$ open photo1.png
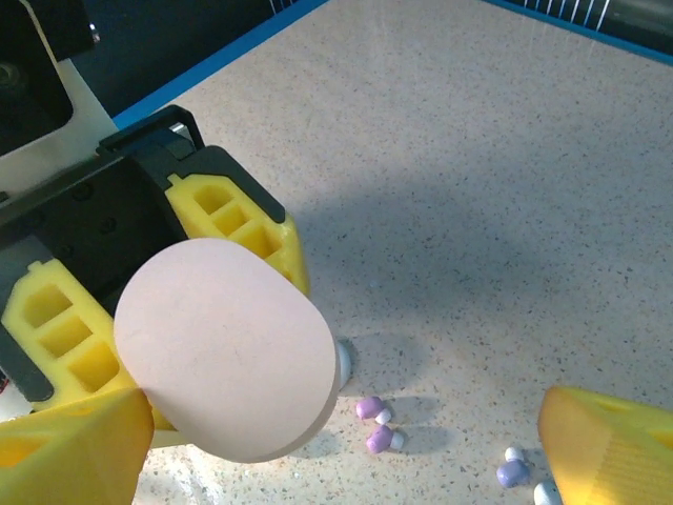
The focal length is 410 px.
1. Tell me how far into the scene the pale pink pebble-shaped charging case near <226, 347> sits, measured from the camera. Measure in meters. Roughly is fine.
0.09
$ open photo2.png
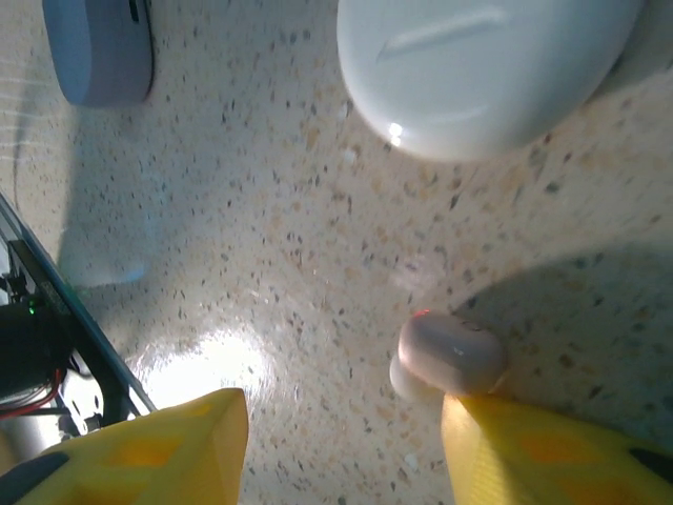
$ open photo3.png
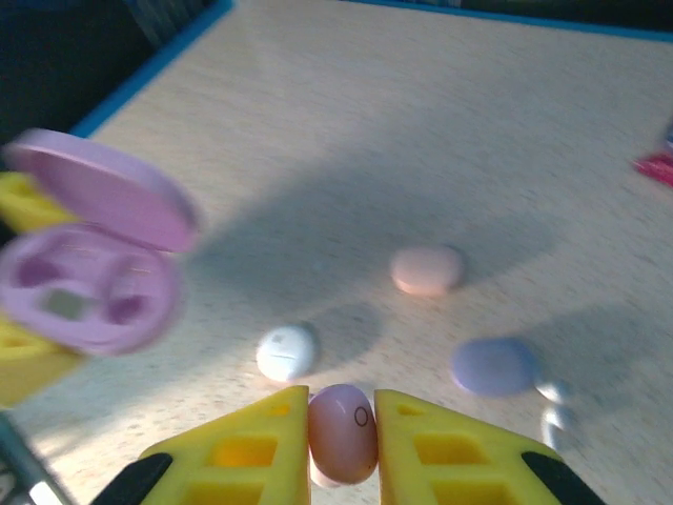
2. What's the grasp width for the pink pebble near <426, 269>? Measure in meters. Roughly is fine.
0.04
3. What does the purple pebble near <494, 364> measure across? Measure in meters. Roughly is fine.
0.04
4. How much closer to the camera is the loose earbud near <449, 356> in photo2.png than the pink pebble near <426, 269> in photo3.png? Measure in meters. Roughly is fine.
0.27
